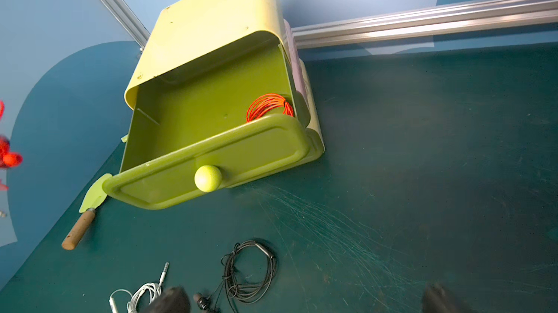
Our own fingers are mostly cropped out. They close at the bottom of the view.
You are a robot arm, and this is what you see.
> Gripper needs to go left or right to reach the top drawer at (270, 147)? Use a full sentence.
Compared with the jaws, the top drawer at (270, 147) is off to the left.
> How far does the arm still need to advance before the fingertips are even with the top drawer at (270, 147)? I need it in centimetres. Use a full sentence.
The top drawer at (270, 147) lies ahead of the gripper tips, along the gripper axis, by 15.1 cm.
